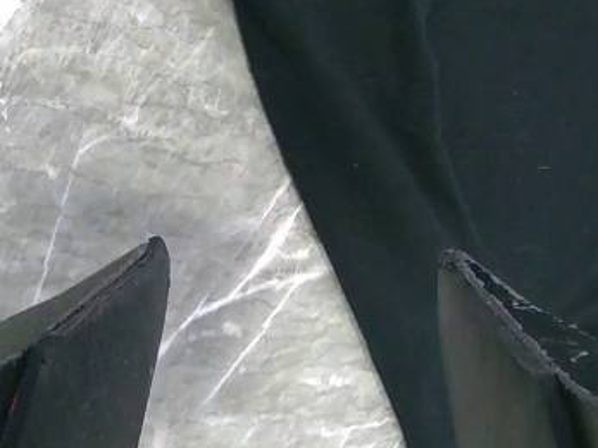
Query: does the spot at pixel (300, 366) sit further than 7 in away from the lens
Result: Yes
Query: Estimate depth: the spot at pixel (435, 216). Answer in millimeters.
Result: It's 286 mm away.
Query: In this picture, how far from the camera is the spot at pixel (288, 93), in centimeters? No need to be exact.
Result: Approximately 25 cm.
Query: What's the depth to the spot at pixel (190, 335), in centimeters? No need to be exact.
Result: About 26 cm.
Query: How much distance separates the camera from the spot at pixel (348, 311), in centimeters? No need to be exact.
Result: That's 29 cm.
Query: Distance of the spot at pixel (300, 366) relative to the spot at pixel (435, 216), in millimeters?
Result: Straight line: 85 mm.
